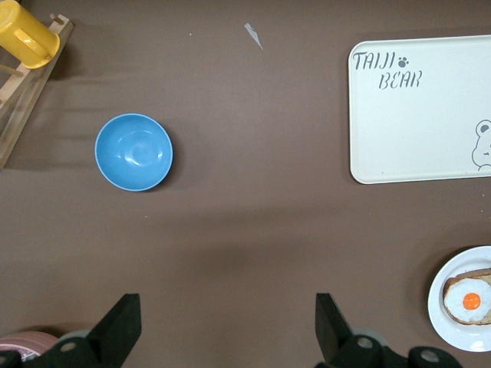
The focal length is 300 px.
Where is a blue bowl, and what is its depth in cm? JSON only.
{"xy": [133, 146], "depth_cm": 54.8}
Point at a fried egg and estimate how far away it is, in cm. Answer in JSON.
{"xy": [468, 298], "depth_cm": 59.0}
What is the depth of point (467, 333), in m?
0.60
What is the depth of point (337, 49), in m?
0.55
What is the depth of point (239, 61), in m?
0.55
